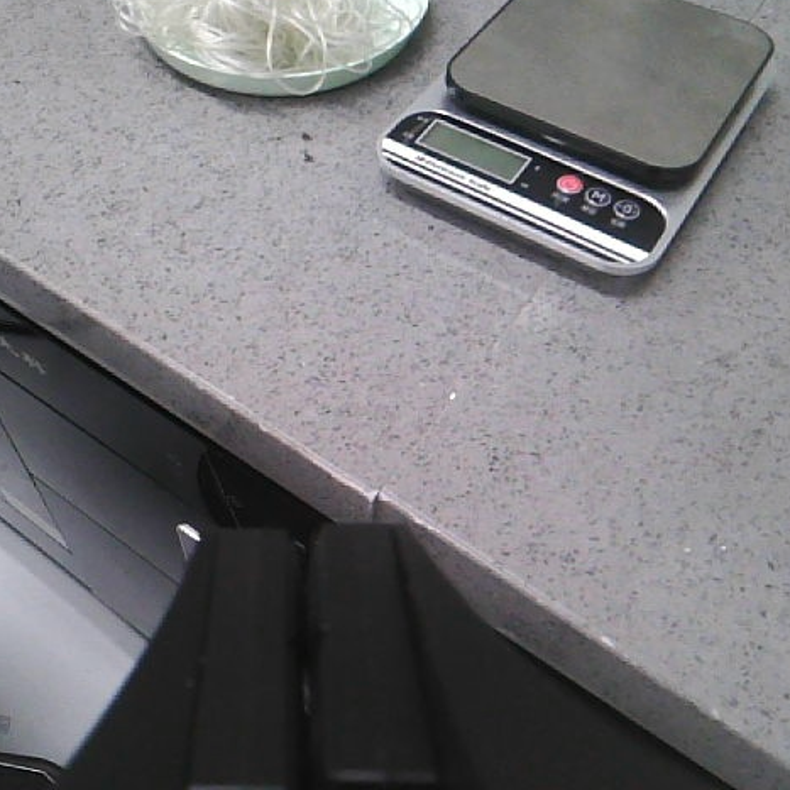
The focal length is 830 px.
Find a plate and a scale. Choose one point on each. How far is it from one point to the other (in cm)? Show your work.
Plate: pixel (327, 80), depth ≈ 46.7 cm
Scale: pixel (586, 117), depth ≈ 41.3 cm
Difference in the image plane ≈ 13.0 cm
Depth difference = 46.7 - 41.3 = 5.4 cm
Straight-line distance = sqrt(difference in the image plane^2 + depth difference^2) = sqrt(13.0^2 + 5.4^2) = 14.1 cm
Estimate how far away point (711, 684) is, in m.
0.289
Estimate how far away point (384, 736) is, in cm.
7.3
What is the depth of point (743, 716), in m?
0.283
